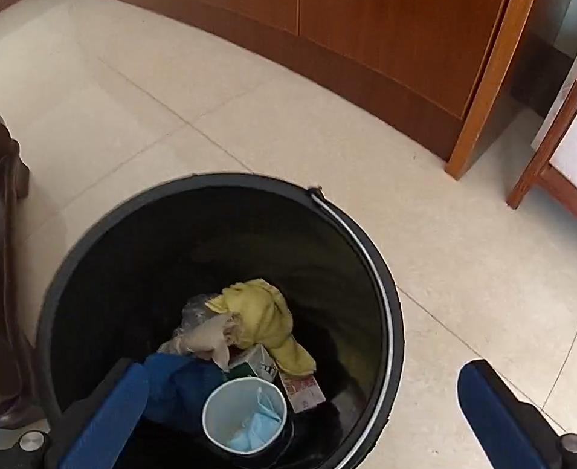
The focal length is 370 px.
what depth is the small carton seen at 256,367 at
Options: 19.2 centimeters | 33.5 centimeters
33.5 centimeters
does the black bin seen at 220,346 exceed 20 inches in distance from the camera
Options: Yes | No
No
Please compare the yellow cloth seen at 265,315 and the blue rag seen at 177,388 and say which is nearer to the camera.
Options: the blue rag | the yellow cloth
the blue rag
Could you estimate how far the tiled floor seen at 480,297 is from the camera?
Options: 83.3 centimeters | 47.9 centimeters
47.9 centimeters
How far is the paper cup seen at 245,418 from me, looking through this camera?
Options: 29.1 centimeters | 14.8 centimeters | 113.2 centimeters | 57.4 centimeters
29.1 centimeters
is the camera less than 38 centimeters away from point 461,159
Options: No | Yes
No
